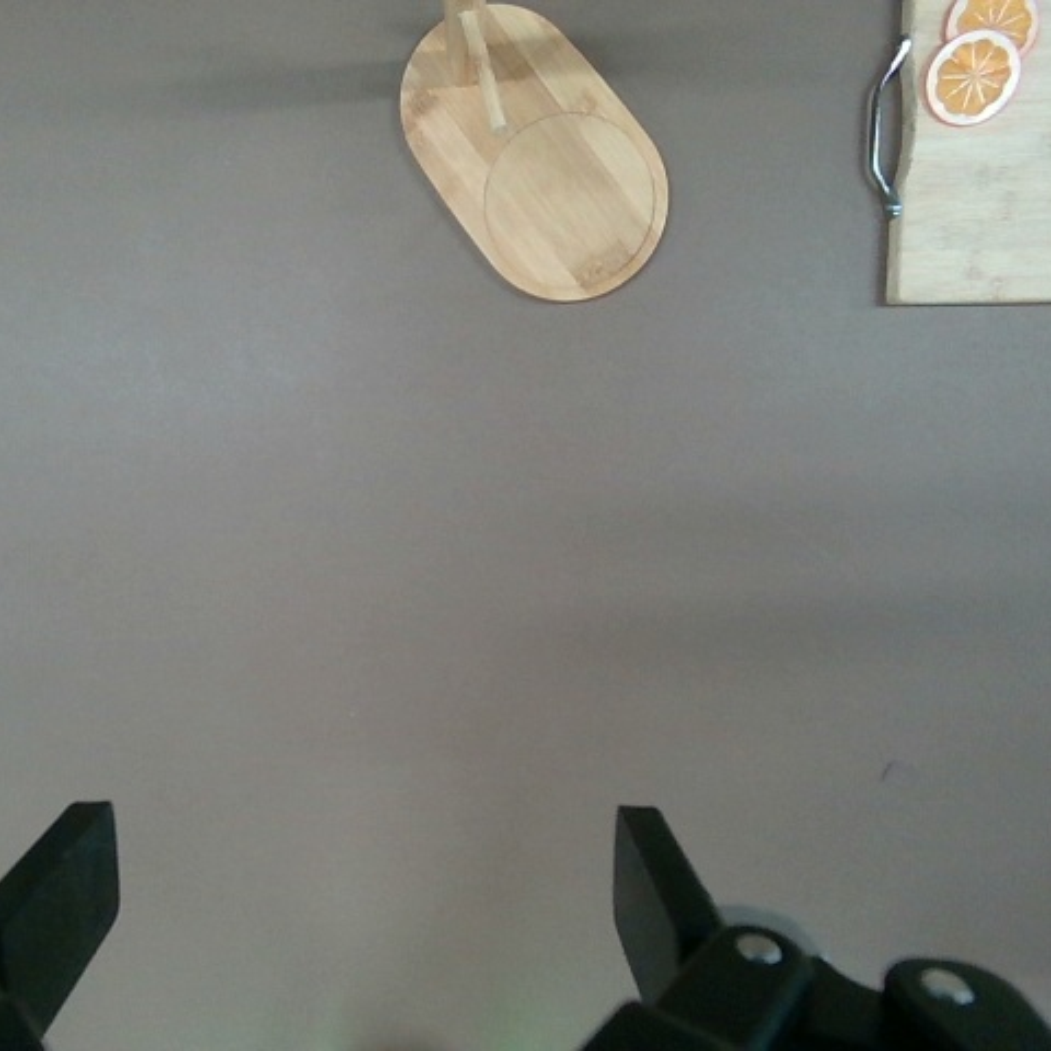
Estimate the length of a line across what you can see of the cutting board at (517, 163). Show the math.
Actual span ≈ 13.7 cm
Endpoints: (454, 213), (611, 91)
Span in the image = sqrt((611 - 454)^2 + (213 - 91)^2) = 199 px
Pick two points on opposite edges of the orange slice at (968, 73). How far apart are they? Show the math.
Actual span ≈ 5.7 cm
Endpoints: (942, 47), (1001, 105)
Span in the image = sqrt((1001 - 942)^2 + (105 - 47)^2) = 83 px
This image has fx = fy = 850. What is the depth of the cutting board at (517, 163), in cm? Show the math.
Depth = focal length * actual span / span in the image = 850 * 13.7 / 199 = 58.5 cm
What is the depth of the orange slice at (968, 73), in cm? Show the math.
Depth = focal length * actual span / span in the image = 850 * 5.7 / 83 = 58.4 cm
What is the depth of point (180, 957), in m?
0.705
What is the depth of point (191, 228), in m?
0.622
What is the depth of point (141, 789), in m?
0.686
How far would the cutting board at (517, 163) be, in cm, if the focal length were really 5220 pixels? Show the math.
Depth = focal length * actual span / span in the image = 5220 * 13.7 / 199 = 359.4 cm
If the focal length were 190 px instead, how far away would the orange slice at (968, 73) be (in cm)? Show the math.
Depth = focal length * actual span / span in the image = 190 * 5.7 / 83 = 13.0 cm
